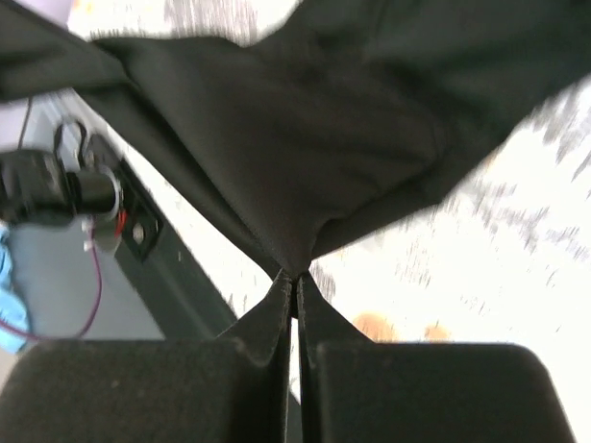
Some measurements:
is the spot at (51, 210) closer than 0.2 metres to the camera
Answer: no
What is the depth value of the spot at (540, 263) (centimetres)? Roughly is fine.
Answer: 24 centimetres
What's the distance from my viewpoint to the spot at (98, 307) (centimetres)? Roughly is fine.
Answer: 57 centimetres
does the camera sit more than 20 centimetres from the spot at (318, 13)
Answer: yes
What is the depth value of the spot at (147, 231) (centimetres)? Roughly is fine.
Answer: 47 centimetres
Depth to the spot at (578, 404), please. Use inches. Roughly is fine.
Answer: 9 inches
